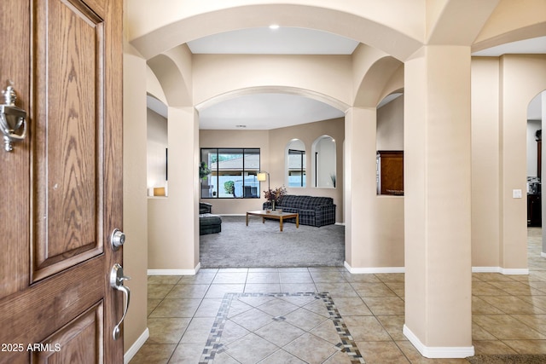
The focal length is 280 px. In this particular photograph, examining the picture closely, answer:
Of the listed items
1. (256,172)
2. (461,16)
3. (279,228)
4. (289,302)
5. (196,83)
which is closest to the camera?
(461,16)

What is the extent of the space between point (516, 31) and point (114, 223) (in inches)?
112

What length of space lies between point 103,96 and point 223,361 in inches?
76.2

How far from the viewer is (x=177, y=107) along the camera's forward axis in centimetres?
386

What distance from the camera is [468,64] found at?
215 cm

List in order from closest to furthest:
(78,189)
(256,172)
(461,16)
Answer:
(78,189) → (461,16) → (256,172)

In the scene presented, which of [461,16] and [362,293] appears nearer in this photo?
[461,16]

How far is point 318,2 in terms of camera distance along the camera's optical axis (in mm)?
2031

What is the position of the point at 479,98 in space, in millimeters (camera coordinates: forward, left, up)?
(4020, -2934, 1186)

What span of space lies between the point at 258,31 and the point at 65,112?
288cm

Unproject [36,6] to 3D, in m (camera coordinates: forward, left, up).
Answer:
(0.74, 0.62, 0.46)

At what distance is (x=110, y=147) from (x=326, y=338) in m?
2.21

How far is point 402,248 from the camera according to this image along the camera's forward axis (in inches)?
158

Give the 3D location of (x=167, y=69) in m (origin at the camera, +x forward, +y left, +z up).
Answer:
(3.33, 1.24, 1.32)

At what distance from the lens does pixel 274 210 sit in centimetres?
770

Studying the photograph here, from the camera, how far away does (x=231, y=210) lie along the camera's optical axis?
9.85 meters

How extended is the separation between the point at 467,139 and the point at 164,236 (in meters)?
3.61

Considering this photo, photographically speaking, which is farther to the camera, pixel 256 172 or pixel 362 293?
pixel 256 172

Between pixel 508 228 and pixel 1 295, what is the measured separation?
5.11 metres

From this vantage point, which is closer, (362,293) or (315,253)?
(362,293)

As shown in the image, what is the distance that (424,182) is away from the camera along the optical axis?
2166 millimetres

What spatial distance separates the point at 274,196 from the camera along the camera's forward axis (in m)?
7.64

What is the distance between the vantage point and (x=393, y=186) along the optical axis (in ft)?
17.7
